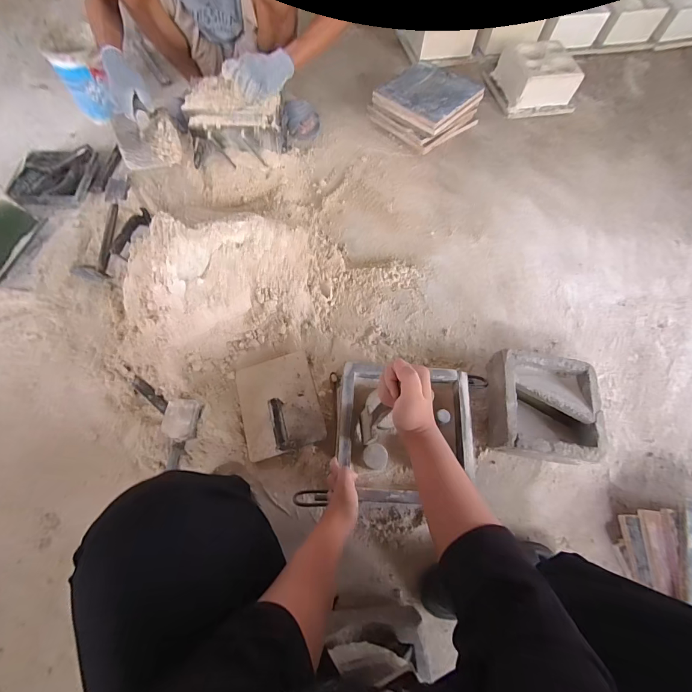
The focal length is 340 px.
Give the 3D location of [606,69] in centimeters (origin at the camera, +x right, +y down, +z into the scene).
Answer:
(91.1, -96.8, 119.0)

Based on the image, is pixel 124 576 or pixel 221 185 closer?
pixel 124 576

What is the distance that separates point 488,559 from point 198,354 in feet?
2.15

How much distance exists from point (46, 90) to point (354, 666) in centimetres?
177.8

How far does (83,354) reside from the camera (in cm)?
76.3

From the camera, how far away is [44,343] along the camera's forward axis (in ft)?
2.50

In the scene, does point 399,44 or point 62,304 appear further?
point 399,44

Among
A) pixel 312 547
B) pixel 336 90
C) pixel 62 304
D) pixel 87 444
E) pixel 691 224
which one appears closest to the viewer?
pixel 312 547

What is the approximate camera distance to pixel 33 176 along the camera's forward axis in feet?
3.04

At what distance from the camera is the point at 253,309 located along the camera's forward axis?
78.1 centimetres

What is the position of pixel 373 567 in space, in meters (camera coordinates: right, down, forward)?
(0.052, 0.416, 0.640)

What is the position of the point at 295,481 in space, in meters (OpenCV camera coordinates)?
(-0.102, 0.272, 0.685)

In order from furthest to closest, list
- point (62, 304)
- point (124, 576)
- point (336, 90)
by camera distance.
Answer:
point (336, 90) > point (62, 304) > point (124, 576)

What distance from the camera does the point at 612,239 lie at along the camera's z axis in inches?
35.91

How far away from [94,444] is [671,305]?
4.448ft

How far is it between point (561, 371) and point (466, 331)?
213 millimetres

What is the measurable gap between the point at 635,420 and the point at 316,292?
769mm

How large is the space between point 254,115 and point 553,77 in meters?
0.90

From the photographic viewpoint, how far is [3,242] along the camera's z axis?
0.80 metres

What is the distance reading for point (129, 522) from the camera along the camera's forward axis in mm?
319

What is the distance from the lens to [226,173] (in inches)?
37.28

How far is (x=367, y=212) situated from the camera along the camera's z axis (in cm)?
97.4

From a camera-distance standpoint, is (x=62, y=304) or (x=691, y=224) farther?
(x=691, y=224)
